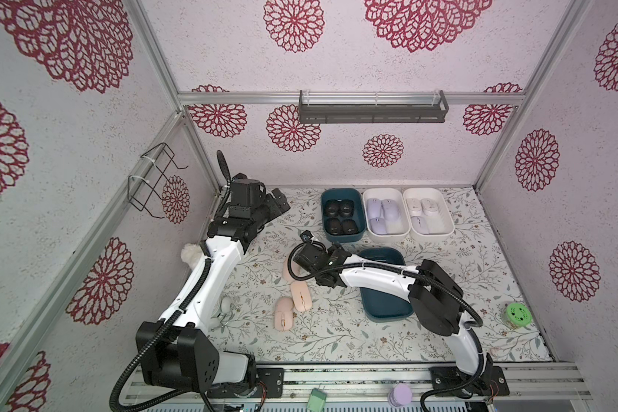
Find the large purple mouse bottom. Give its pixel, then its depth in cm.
(391, 208), 112.1 cm
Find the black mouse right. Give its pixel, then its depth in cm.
(330, 207), 113.0 cm
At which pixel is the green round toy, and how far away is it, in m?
(517, 315), 0.830 m
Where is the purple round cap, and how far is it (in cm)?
(400, 395), 65.8 cm
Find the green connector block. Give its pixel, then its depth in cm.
(317, 398), 71.1 cm
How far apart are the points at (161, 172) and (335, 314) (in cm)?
68.5
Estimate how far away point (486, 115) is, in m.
1.023
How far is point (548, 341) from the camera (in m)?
0.874
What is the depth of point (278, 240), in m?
1.059
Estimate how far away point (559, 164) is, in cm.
84.7
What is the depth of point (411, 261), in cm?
101.0
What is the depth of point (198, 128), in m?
1.045
